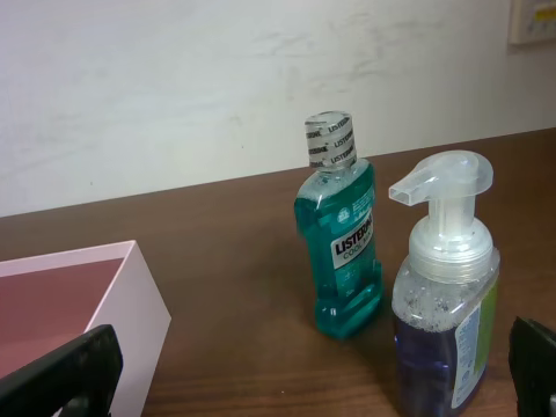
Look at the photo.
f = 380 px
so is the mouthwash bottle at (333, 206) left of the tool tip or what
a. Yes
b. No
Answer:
b
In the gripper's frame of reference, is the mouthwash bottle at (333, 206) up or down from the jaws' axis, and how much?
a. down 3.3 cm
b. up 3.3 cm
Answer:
a
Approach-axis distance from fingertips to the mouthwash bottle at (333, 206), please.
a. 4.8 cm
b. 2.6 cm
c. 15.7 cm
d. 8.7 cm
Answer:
c
